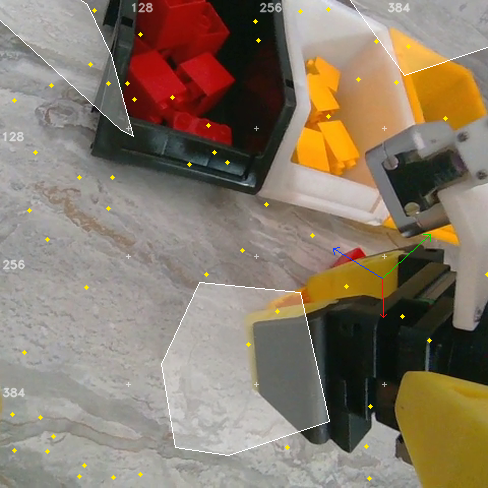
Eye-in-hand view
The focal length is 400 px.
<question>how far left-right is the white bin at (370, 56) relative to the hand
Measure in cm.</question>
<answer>right 15.8</answer>
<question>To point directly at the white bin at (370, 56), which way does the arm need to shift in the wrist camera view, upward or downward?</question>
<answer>up</answer>
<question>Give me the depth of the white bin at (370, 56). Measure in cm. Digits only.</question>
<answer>36.0</answer>
